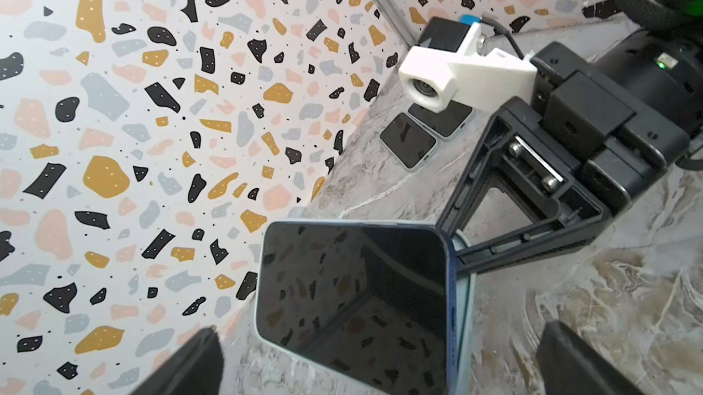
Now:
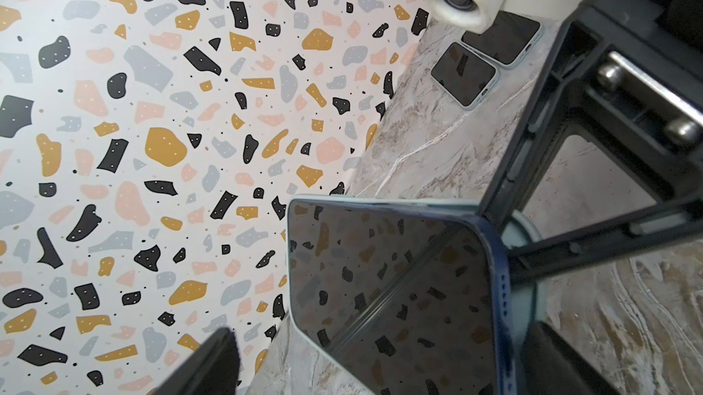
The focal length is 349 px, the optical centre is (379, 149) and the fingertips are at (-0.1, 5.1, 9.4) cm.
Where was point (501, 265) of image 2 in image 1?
[452, 258]
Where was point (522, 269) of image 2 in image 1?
[462, 264]
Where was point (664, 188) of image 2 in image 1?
[540, 215]
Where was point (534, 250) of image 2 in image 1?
[469, 251]
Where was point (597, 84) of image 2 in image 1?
[508, 153]
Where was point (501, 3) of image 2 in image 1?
[452, 95]
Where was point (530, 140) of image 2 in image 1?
[469, 184]
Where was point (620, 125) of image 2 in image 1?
[520, 178]
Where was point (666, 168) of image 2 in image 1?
[542, 203]
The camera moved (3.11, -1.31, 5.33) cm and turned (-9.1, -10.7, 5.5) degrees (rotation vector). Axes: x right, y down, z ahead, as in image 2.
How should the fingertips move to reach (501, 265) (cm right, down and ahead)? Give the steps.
Same point in image 1: (452, 258)
Lens distortion: small
With the camera's turn undone = (452, 258) rotated by (9.1, 10.7, -5.5) degrees = (528, 193)
Shift in y = 193 - 265 = -72 px
Pixels from centre = 193 - 149 = 44 px
Depth = (focal length * move down - pixels from centre * move ahead) / shift = (349 * (-1.31) - 44 * 5.33) / (-72) = (-457.19 - 234.52) / (-72) = -691.71 / (-72) = 9.6 cm
Right of the camera ~ 3.4 cm
Down from the camera ~ 3.0 cm
Offset = (right, down, depth) - fingertips = (3.4, 3.0, 9.6) - (-0.1, 5.1, 9.4) = (3.5, -2.1, 0.2) cm
Is that point where the fingertips would close? maybe
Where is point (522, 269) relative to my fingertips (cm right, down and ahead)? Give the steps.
Same point in image 1: (462, 264)
Lens distortion: small
With the camera's turn undone = (462, 264) rotated by (9.1, 10.7, -5.5) degrees = (539, 199)
Shift in y = 199 - 269 = -70 px
Pixels from centre = 199 - 149 = 50 px
Depth = (focal length * move down - pixels from centre * move ahead) / shift = (349 * (-1.31) - 50 * 5.33) / (-70) = (-457.19 - 266.5) / (-70) = -723.69 / (-70) = 10.3 cm
Right of the camera ~ 4.2 cm
Down from the camera ~ 3.3 cm
Offset = (right, down, depth) - fingertips = (4.2, 3.3, 10.3) - (-0.1, 5.1, 9.4) = (4.3, -1.8, 0.9) cm
Is that point where the fingertips would close? no
